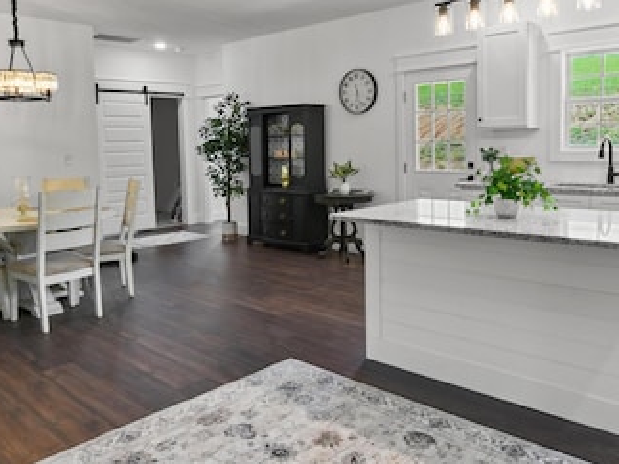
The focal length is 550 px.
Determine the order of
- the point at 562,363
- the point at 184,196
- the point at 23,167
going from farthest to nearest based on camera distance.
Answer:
the point at 184,196 > the point at 23,167 > the point at 562,363

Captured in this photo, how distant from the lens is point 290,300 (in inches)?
179

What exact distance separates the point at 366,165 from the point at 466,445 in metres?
4.15

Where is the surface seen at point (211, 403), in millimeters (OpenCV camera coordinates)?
(-485, 843, 2830)

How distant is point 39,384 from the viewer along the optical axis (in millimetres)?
3092

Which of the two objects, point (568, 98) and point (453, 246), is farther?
point (568, 98)

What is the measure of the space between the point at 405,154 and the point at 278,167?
1725mm

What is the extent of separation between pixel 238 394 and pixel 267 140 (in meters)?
4.44

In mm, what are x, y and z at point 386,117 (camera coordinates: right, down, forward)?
(843, -1262, 5944)

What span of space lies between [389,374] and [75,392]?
1674mm

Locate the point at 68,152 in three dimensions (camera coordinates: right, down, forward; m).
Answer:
(-2.71, -0.91, 6.16)

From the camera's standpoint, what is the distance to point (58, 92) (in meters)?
5.99

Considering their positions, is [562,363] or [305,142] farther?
[305,142]

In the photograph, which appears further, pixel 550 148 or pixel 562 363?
pixel 550 148

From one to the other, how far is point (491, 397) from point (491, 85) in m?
3.00

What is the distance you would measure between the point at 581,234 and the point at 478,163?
309 centimetres

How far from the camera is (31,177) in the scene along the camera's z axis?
5.91 metres

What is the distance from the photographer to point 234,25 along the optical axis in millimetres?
6338

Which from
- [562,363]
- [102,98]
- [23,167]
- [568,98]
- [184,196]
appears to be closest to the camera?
[562,363]

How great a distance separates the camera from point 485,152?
3.01m

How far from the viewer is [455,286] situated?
2822 mm

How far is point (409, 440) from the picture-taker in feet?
8.04

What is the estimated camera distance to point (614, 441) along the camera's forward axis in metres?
2.40
